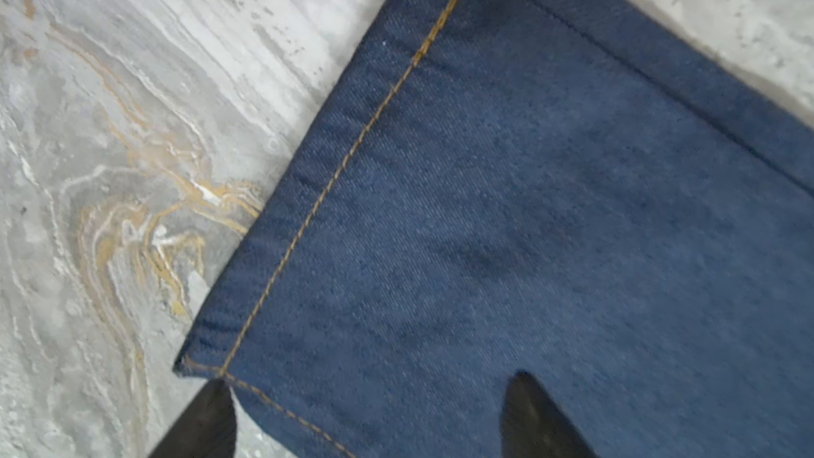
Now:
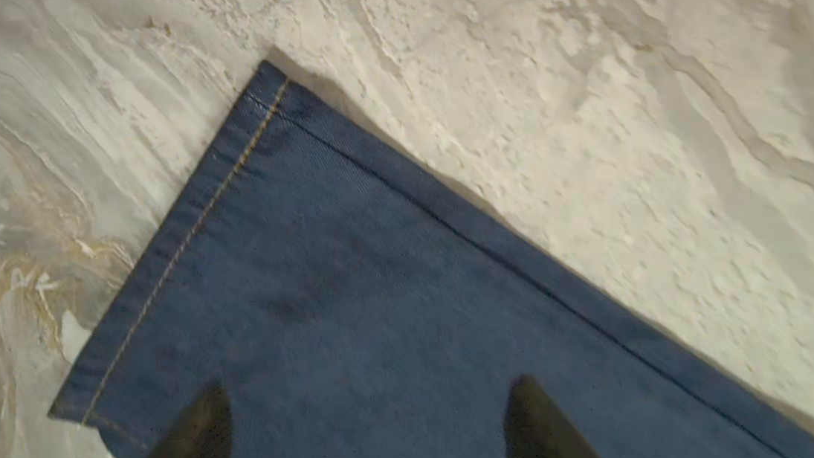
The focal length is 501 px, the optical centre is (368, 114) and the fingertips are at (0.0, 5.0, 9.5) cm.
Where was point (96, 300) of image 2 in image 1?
[224, 255]
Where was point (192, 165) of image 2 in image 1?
[338, 76]
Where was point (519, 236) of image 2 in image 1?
out of view
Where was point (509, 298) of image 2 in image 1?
out of view
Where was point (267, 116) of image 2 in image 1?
out of view
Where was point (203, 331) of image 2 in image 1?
[362, 282]
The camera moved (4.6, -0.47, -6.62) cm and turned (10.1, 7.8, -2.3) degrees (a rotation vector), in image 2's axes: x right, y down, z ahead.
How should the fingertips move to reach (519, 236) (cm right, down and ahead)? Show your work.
Match in image 1: out of view, so can't triangulate
Depth ~ 20.2 cm
Right of the camera ~ 6.1 cm
Down from the camera ~ 4.6 cm
From the fingertips = (right, down, depth) - fingertips = (6.1, 4.6, 20.2) - (0.0, 5.0, 9.5) = (6.1, -0.4, 10.7) cm
Between the fingers? no
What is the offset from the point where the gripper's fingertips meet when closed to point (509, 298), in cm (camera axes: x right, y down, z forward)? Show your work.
Match in image 1: out of view, so can't triangulate
Depth ~ 20.3 cm
Right of the camera ~ 5.7 cm
Down from the camera ~ 7.0 cm
From the fingertips = (right, down, depth) - fingertips = (5.7, 7.0, 20.3) - (0.0, 5.0, 9.5) = (5.7, 2.0, 10.8) cm
Between the fingers? no
